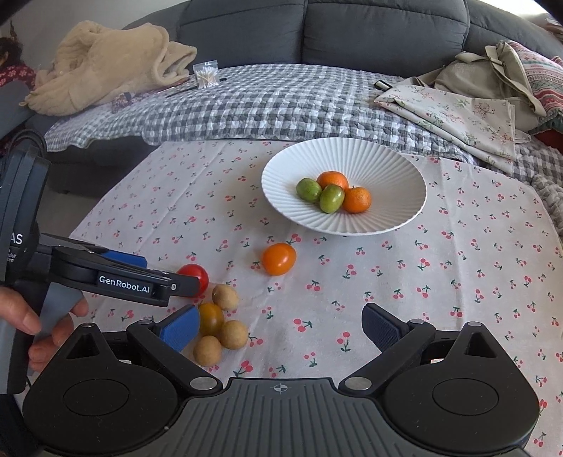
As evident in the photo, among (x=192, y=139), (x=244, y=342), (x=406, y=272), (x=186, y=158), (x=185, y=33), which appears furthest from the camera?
(x=185, y=33)

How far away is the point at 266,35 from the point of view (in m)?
0.802

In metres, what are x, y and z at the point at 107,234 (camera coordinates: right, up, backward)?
(-0.277, -0.006, -0.355)

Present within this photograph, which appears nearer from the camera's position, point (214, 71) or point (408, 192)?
point (408, 192)

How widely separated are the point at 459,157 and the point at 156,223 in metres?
0.500

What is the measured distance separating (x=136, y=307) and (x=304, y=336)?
0.632 ft

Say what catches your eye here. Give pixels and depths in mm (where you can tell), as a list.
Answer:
- red tomato [195,274]
- beige blanket [104,59]: 797 mm
- orange tomato [278,259]: 266 mm
- grey checked quilt [274,102]: 500 mm
- white ribbed plate [391,169]: 351 mm
- yellow-orange tomato [211,319]: 224 mm

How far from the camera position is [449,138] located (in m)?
0.390

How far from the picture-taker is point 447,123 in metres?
0.395

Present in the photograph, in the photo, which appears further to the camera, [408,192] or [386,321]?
[408,192]

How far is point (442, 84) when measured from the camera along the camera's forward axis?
1.818 feet

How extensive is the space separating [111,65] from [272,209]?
44.43 inches

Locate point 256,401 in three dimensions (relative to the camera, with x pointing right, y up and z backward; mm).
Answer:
(-6, -38, -49)

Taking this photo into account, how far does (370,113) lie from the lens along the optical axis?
0.450m

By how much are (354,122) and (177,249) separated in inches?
14.52

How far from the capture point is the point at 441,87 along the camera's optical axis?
1.816 ft

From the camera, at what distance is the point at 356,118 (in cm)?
44.7

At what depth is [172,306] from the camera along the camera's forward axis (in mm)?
260
